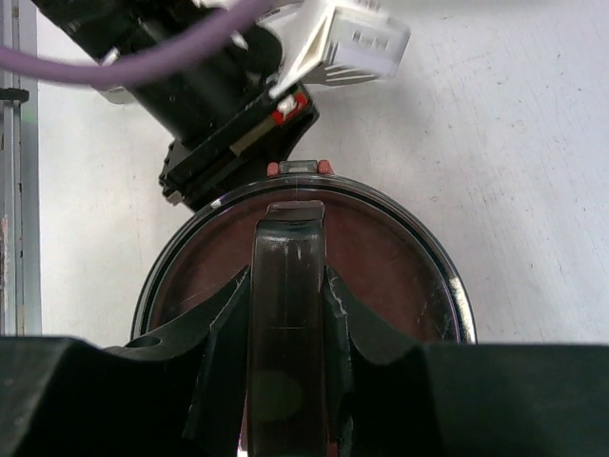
the surface at (169, 262) compared to the surface at (584, 106), nearer:
The surface at (169, 262)
the surface at (442, 60) vs the surface at (149, 32) nearer:
The surface at (149, 32)
the surface at (530, 94) depth value:
33cm
the surface at (44, 231) camera distance:
34cm
